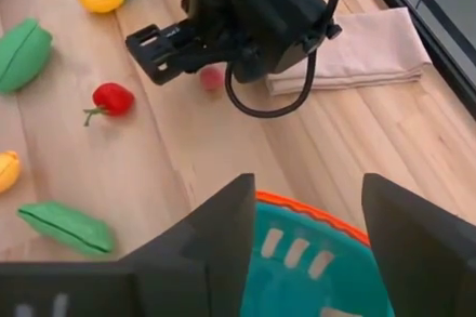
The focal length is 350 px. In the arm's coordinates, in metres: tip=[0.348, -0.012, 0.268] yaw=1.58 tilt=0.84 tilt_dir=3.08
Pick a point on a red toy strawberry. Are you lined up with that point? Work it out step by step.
Red toy strawberry: at (114, 98)
Going straight down, the gripper lands at: (270, 263)
Error right in the picture ≈ -0.180 m
Error up in the picture ≈ 0.173 m
Picture right, in the arm's axes = (cos(yaw), sin(yaw)) = (cos(1.58), sin(1.58)) = (-0.009, 1.000)
Picture up, in the arm's axes = (-sin(yaw), cos(yaw)) = (-1.000, -0.009)
Move = error right * picture right + error up * picture up = -0.180 * (-0.009, 1.000) + 0.173 * (-1.000, -0.009) = (-0.171, -0.182) m
New position = tip + move = (0.348, -0.012) + (-0.171, -0.182) = (0.177, -0.194) m
Distance to move = sqrt((-0.171)^2 + (-0.182)^2) = 0.250 m
Lined up (within 0.02 m)? 0.250 >= 0.02, so no
